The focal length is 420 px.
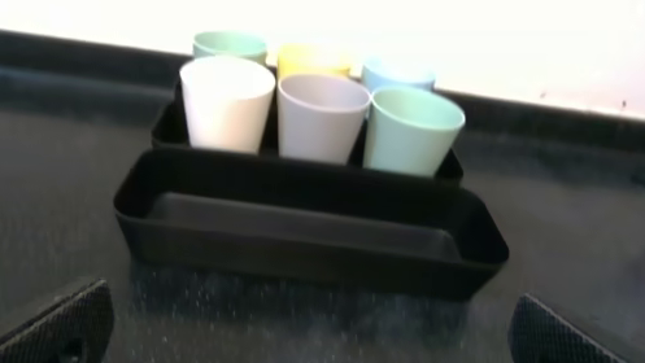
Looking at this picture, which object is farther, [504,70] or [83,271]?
[504,70]

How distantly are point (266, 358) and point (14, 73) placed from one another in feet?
1.510

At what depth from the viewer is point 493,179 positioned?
1.496 feet

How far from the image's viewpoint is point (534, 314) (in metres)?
0.095

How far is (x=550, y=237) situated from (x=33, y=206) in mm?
428

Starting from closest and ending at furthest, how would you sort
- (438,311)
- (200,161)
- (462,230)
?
(438,311) → (200,161) → (462,230)

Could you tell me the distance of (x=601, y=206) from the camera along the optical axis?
44.8cm

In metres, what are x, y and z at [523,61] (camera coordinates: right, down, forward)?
(0.224, -0.134, 0.487)

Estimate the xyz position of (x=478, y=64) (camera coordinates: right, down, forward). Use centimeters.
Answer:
(17.4, -13.2, 48.6)

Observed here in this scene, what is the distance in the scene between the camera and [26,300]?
23.5 cm

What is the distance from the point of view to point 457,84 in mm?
499

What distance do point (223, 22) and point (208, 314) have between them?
324mm

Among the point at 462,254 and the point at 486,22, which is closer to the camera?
the point at 462,254

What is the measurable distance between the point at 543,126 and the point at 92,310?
1.762ft

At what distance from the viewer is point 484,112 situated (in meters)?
0.502

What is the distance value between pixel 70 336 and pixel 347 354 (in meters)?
0.196

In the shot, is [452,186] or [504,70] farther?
[504,70]

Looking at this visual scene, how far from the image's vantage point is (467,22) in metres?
0.461

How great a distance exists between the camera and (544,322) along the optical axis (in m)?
0.091

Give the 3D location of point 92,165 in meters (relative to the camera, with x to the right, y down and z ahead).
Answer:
(-0.202, -0.014, 0.353)

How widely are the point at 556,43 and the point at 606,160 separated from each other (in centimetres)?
16.8

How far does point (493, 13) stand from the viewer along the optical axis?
0.457 meters

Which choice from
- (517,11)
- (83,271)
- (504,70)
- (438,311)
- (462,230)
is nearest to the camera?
(83,271)
